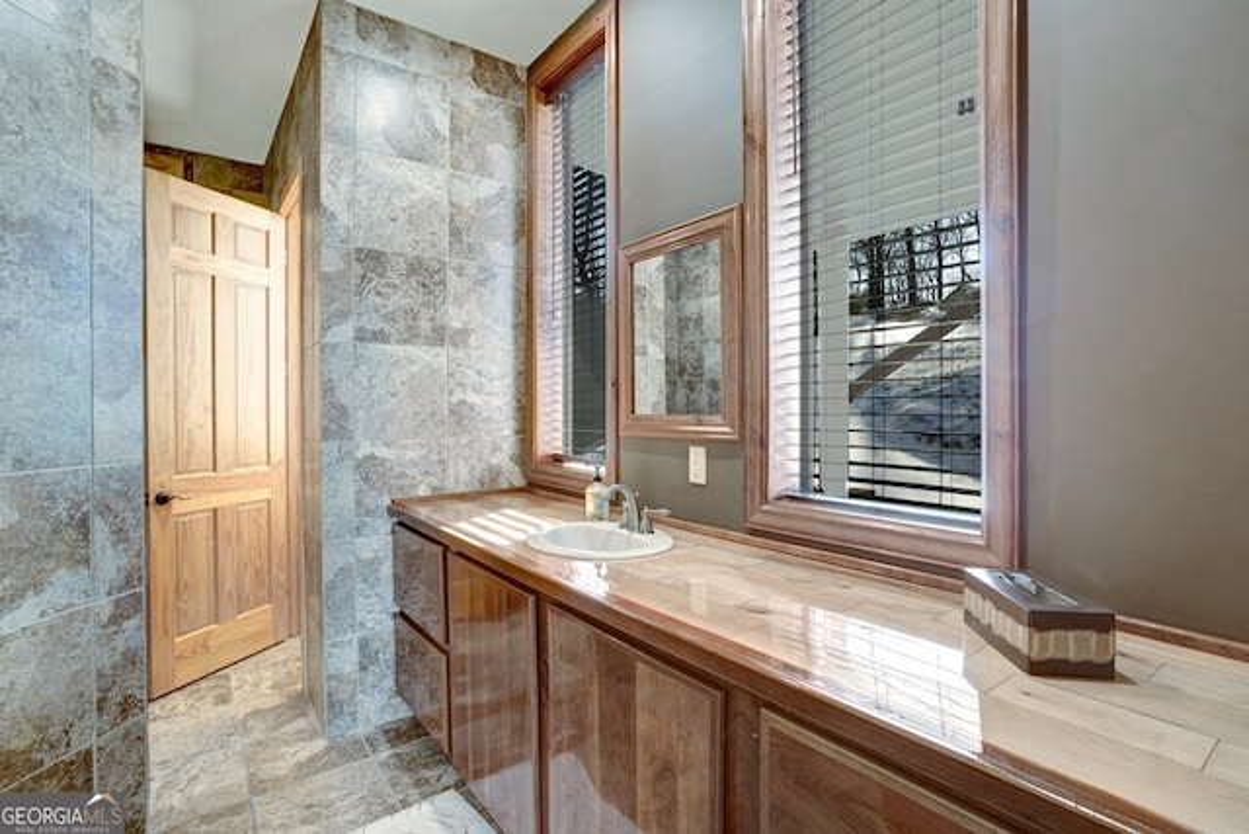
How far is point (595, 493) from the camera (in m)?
1.96
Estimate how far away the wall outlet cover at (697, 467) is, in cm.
176.1
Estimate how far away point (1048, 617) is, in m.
0.80
